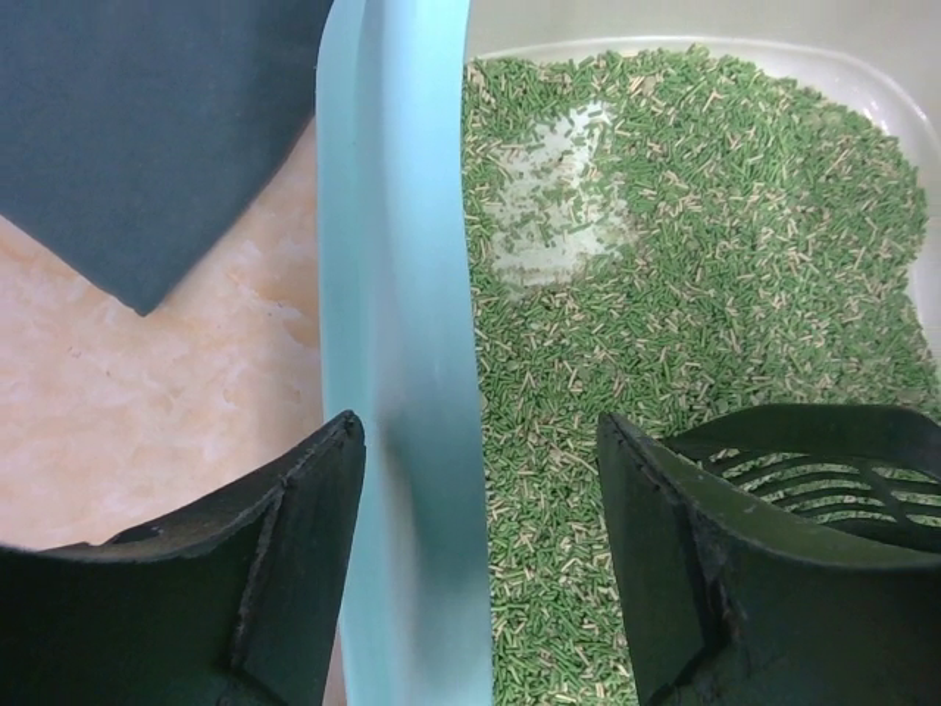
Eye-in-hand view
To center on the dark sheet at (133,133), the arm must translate left.
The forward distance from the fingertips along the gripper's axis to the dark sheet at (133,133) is 146 millimeters.
